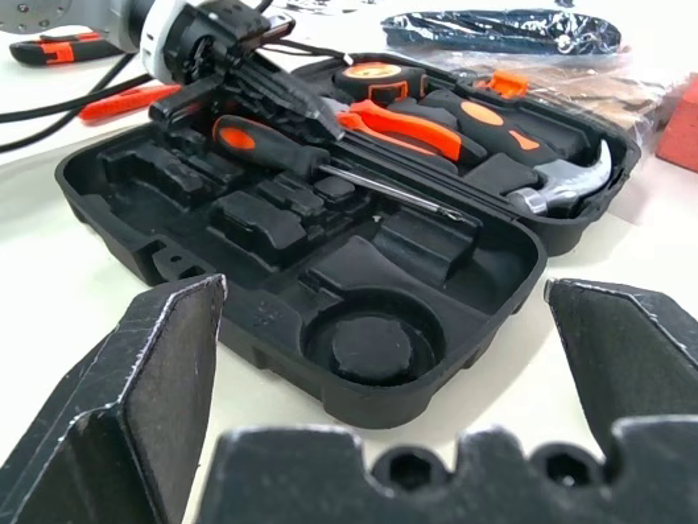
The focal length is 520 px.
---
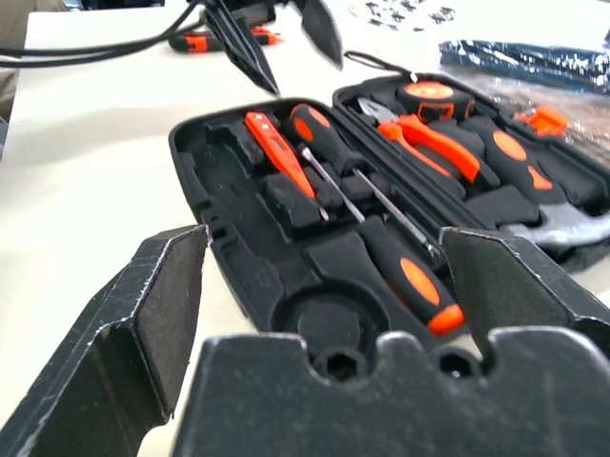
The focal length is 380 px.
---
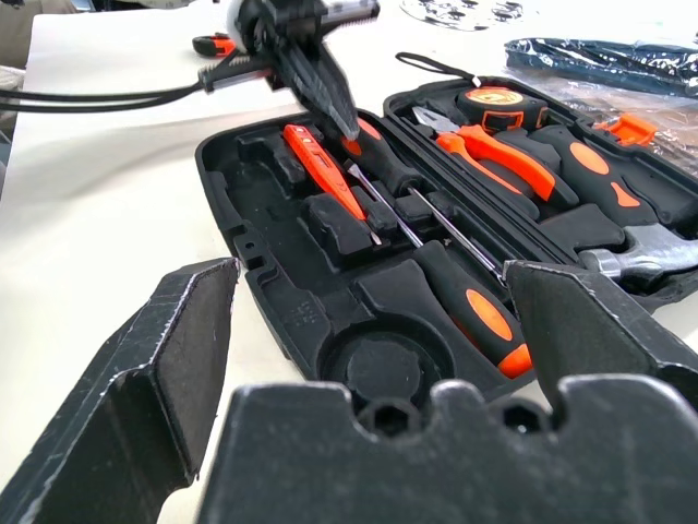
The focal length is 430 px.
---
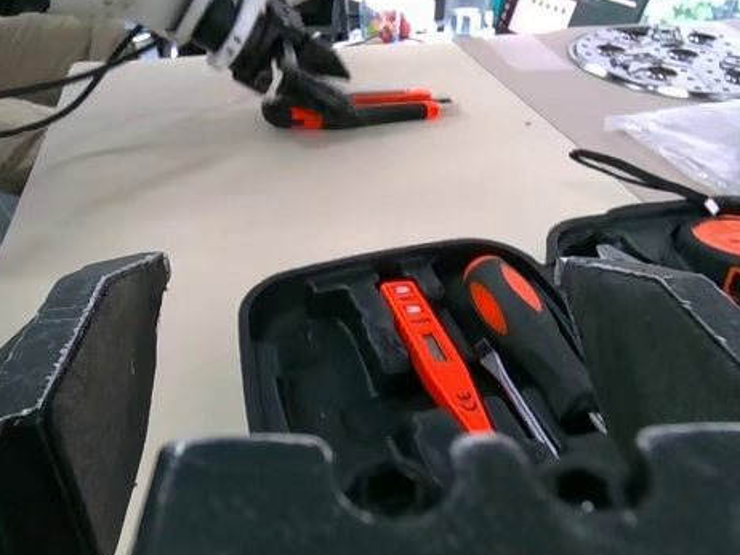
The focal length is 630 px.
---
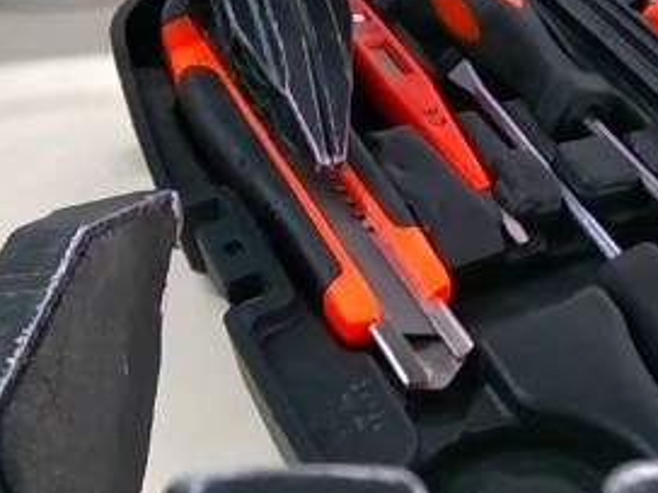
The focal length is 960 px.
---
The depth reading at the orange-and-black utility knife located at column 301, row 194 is 23.0 cm.
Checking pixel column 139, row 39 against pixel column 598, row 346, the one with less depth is pixel column 598, row 346.
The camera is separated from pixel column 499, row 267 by 23.2 cm.
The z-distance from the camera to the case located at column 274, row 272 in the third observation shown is 21.1 cm.
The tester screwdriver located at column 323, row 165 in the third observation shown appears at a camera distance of 27.6 cm.
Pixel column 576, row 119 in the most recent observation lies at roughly 26.2 cm from the camera.
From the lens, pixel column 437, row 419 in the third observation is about 5.1 cm away.
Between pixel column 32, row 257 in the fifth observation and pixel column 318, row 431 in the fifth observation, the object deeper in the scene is pixel column 318, row 431 in the fifth observation.
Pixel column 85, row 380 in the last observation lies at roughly 7.4 cm from the camera.
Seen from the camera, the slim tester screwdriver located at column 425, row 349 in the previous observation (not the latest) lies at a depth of 25.0 cm.
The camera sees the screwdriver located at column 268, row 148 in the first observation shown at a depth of 31.0 cm.
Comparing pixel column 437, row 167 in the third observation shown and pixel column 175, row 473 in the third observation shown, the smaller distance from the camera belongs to pixel column 175, row 473 in the third observation shown.
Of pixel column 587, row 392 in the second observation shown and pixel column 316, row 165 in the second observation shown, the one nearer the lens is pixel column 587, row 392 in the second observation shown.
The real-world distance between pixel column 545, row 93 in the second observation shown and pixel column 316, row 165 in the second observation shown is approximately 27.6 cm.
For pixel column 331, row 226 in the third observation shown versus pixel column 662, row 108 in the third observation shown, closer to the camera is pixel column 331, row 226 in the third observation shown.
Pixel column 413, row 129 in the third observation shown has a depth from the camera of 30.8 cm.
